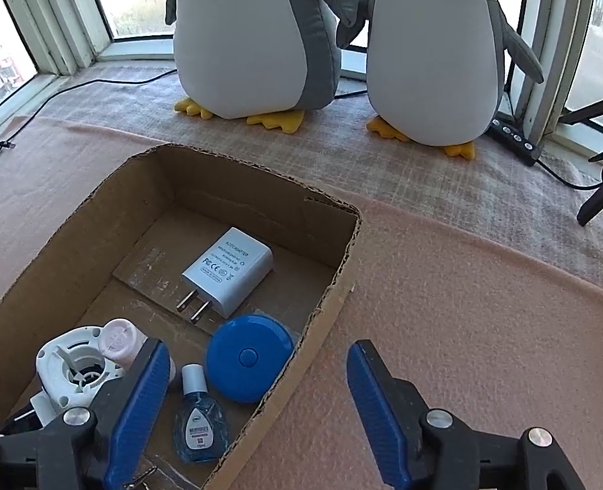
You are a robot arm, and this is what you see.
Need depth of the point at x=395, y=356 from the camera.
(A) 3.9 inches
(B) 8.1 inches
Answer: B
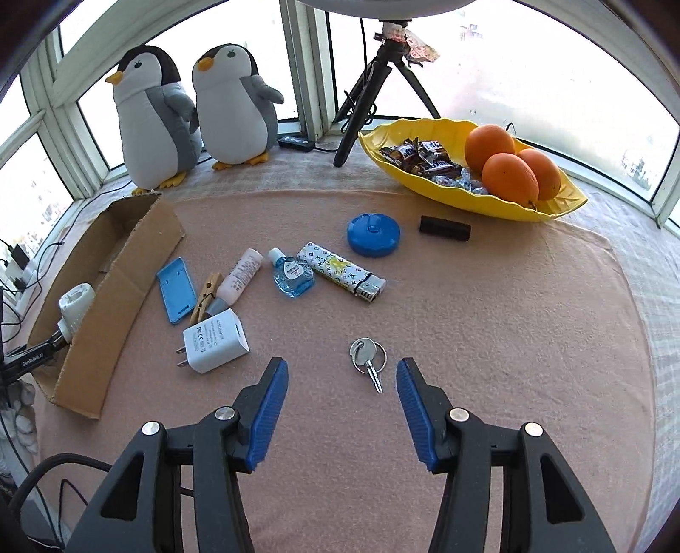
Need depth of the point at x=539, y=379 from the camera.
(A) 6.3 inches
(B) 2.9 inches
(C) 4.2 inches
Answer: A
